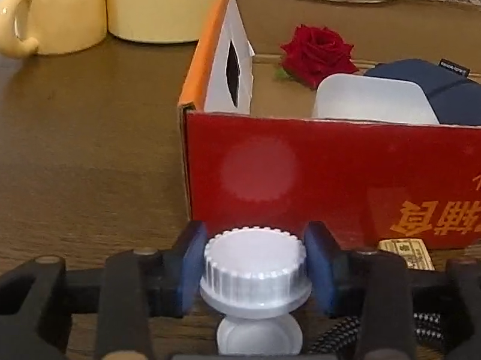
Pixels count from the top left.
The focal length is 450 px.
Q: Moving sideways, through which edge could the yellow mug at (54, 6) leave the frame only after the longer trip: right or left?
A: right
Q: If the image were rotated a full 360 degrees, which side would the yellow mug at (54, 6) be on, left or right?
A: left
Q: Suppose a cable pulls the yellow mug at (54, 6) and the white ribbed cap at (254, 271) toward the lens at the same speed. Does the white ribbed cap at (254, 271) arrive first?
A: yes
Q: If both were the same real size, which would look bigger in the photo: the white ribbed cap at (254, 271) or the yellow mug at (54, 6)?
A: the white ribbed cap
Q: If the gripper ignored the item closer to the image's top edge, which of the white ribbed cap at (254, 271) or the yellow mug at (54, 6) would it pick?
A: the white ribbed cap
